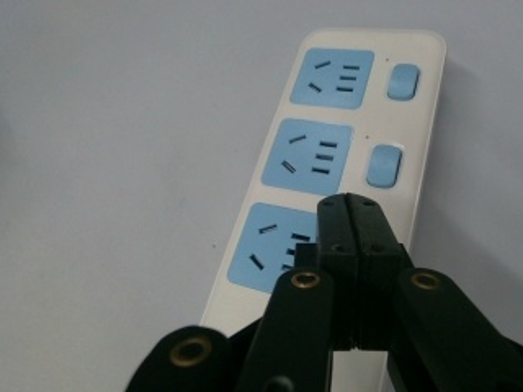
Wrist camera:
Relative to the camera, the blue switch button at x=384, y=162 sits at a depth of 13.7 cm.
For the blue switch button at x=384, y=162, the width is 1.1 cm.
